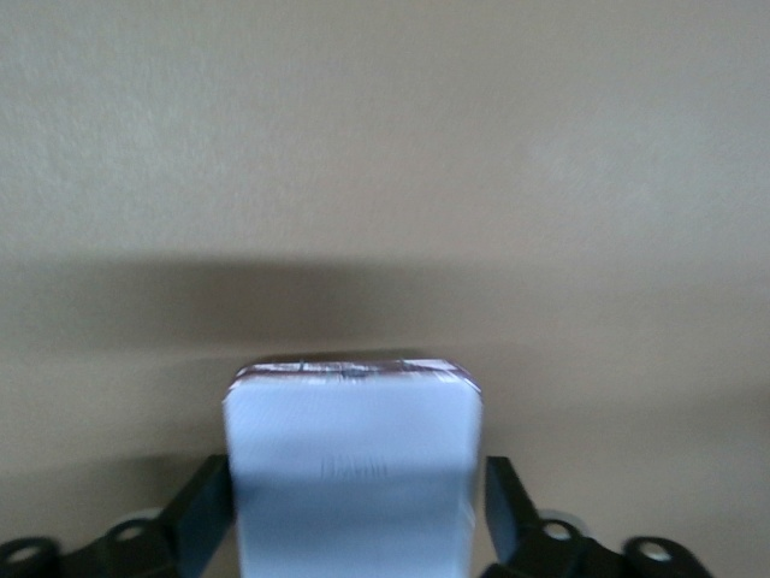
how far is the phone located at (x=354, y=454) away from the gripper tips
1) 1.6 cm
2) 3.0 cm
2) 3.0 cm
